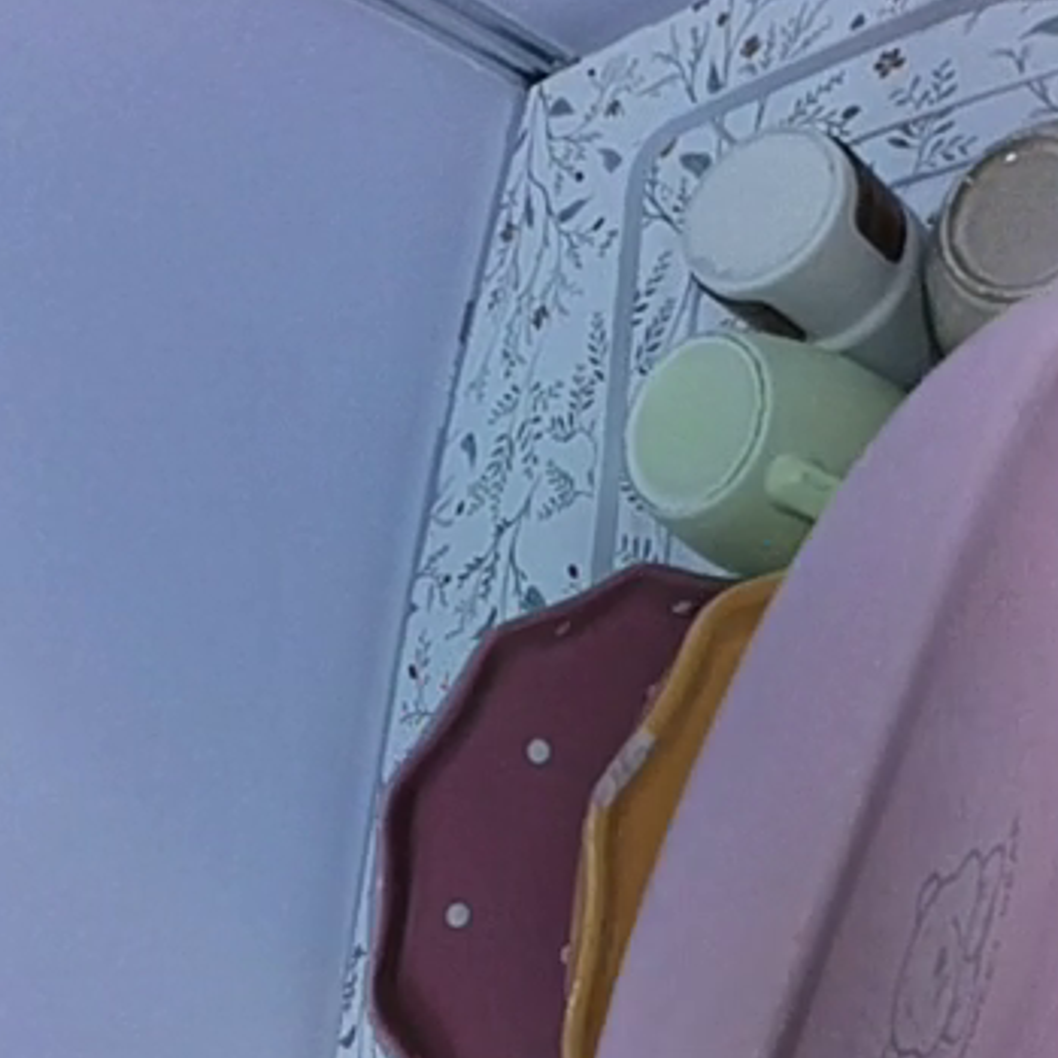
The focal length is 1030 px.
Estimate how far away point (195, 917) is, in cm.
57.8
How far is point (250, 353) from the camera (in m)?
0.59
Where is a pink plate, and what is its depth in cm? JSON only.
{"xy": [904, 956], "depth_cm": 13.2}
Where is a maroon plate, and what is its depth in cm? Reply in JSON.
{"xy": [492, 789], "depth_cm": 26.9}
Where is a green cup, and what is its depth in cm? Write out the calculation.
Pixel: (750, 425)
Endpoints: (673, 536), (805, 343)
Size in the image = √((805 − 673)² + (536 − 343)²) = 234 px
Real size ≈ 6.8 cm
Depth = focal length × real size / size in the image = 1030 × 6.8 / 234 = 29.9 cm
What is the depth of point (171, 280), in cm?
55.3
